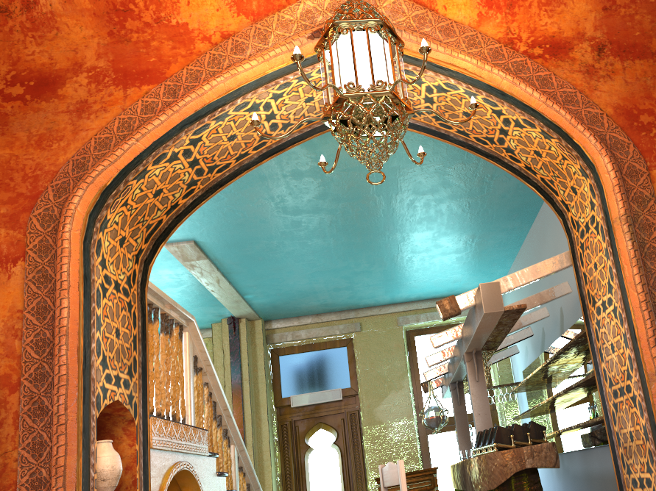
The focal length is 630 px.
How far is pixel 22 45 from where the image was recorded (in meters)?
5.11

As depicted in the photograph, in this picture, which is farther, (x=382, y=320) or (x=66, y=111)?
(x=382, y=320)

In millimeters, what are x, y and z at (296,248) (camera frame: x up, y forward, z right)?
(-53, 9046, -405)

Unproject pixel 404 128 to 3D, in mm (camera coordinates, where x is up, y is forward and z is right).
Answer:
(658, 3608, 417)

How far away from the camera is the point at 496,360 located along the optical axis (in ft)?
32.3

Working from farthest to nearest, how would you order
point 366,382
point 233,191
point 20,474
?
point 366,382 → point 233,191 → point 20,474

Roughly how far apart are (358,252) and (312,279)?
4.10ft

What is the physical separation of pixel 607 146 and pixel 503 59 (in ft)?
3.46

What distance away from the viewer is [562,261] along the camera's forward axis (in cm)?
543

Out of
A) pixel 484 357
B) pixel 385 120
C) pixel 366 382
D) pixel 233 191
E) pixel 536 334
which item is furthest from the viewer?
pixel 366 382

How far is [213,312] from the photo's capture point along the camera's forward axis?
11.5 metres

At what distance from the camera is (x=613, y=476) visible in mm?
6260

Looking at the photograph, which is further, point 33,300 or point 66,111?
point 66,111

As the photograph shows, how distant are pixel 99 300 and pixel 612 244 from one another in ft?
11.7

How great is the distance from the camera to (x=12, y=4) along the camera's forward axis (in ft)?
16.7

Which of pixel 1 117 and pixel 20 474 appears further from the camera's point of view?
pixel 1 117

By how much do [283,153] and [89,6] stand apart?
2.09 metres

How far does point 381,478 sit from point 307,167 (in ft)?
10.7

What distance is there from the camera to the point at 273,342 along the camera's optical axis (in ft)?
39.9

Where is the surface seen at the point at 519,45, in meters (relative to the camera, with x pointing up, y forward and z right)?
(1.57, 4.83, 1.44)

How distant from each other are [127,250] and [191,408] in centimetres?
203

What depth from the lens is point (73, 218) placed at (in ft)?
15.1

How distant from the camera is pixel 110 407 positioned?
4.87m
